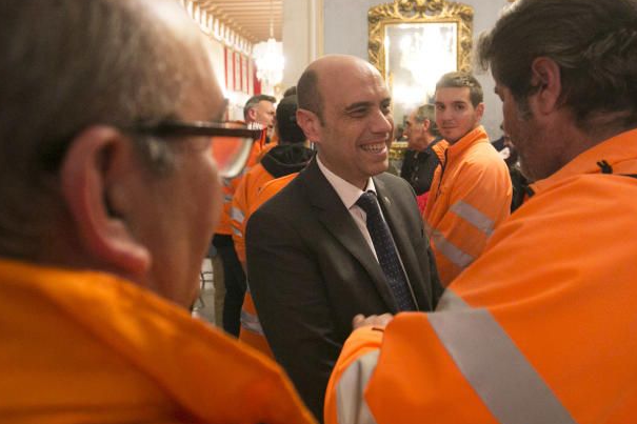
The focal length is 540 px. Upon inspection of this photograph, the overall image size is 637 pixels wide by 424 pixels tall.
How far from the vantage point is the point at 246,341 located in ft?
7.91

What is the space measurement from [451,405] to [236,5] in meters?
12.7

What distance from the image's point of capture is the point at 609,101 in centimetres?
107

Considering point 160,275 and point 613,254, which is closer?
point 160,275

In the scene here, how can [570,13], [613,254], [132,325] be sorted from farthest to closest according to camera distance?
[570,13] → [613,254] → [132,325]

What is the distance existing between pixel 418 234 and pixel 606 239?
1283 millimetres

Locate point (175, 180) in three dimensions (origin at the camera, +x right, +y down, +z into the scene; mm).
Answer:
(-142, -32, 549)

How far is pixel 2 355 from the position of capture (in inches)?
16.2

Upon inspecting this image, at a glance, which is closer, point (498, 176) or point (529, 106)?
point (529, 106)

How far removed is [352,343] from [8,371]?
2.36ft

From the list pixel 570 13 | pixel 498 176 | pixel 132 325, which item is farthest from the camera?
pixel 498 176

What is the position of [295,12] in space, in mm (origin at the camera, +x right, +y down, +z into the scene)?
(-270, -2406, 6409)

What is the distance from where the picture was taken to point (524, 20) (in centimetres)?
112

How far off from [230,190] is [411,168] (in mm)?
1725

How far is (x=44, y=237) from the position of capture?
465 mm

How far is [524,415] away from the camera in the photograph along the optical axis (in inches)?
30.1

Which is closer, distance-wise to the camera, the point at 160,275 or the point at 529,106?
the point at 160,275

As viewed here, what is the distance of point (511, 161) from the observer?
459cm

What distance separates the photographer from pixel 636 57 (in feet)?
3.43

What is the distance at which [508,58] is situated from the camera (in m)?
1.16

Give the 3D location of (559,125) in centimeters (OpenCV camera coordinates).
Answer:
(52, -19, 113)

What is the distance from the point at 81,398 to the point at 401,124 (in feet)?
20.4

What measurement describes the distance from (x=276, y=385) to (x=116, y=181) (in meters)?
0.25
